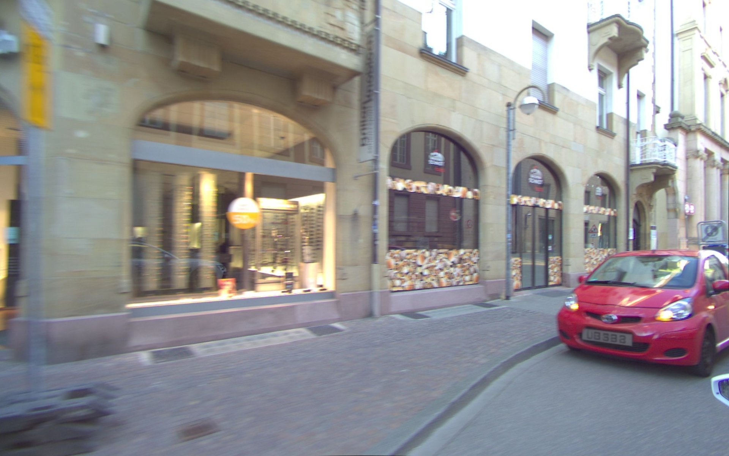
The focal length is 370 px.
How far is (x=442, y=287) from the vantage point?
8.18m

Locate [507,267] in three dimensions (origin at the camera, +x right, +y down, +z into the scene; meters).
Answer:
(3.56, 0.91, 9.53)

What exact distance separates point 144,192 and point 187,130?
2.65 metres

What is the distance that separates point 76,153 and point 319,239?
408 centimetres

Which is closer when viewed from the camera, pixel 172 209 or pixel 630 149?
pixel 172 209

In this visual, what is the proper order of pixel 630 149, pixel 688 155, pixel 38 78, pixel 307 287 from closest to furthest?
pixel 38 78
pixel 307 287
pixel 630 149
pixel 688 155

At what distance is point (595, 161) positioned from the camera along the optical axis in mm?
12741

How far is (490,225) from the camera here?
9141mm

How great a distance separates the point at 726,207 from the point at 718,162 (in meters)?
4.04

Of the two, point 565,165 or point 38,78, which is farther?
point 565,165

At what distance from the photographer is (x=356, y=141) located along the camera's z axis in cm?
675

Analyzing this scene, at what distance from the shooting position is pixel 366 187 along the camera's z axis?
6849 mm

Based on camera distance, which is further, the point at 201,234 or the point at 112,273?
the point at 201,234

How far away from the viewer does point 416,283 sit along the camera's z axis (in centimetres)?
795

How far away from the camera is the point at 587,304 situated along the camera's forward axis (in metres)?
4.91

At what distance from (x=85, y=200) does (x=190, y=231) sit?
838 inches

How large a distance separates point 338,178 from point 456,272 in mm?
3834

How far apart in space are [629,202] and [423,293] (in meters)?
12.8

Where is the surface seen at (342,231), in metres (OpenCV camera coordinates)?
(-0.44, 0.01, 6.59)

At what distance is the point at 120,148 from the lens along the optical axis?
460 cm

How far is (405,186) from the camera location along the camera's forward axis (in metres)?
7.78

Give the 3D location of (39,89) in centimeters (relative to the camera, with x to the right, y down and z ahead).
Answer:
(-236, -98, 268)

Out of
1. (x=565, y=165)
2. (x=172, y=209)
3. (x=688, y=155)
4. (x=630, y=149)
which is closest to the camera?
(x=172, y=209)
